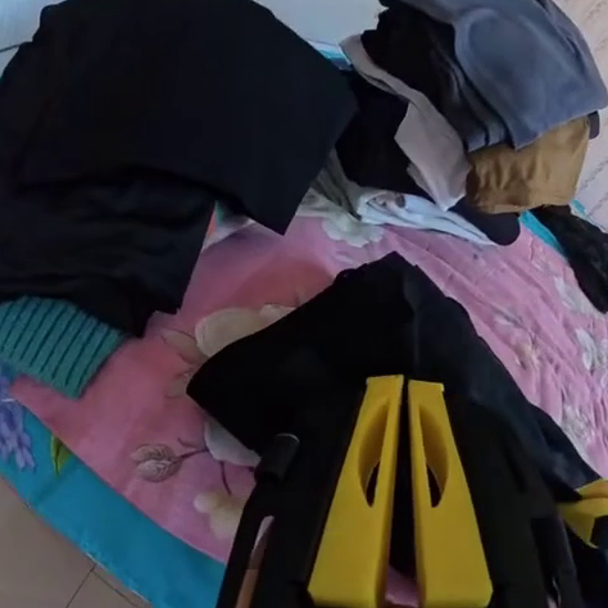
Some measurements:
Estimate the true distance between the surface at <576, 364> and the surface at <154, 534>. I need it in mm. Answer in JSON.
Answer: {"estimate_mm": 543}
Does the surface at <603, 291> or the surface at <154, 534> sit farther from the camera? Answer in JSON.
Answer: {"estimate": "surface at <603, 291>"}
Please report the distance between the lens and the surface at <576, 364>. I need it in mm. Answer in JSON.
Answer: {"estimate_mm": 413}
Estimate the camera's range to the surface at <526, 236>. I need it in mm. Answer in JSON.
Answer: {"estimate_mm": 696}
